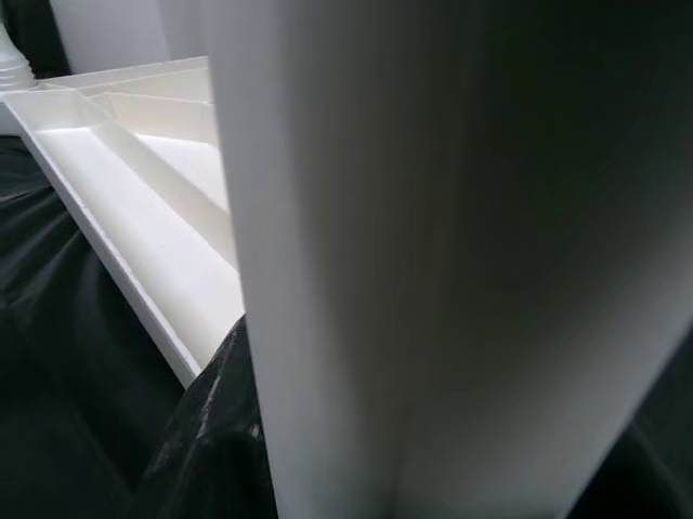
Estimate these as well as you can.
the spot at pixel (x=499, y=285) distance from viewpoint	1.9 inches.
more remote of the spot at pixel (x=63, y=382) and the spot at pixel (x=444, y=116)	The spot at pixel (x=63, y=382).
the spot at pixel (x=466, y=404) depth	2.2 inches.
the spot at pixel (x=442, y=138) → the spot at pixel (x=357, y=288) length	0.8 inches.
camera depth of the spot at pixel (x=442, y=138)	1.7 inches.
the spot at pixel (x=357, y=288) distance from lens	2.0 inches.
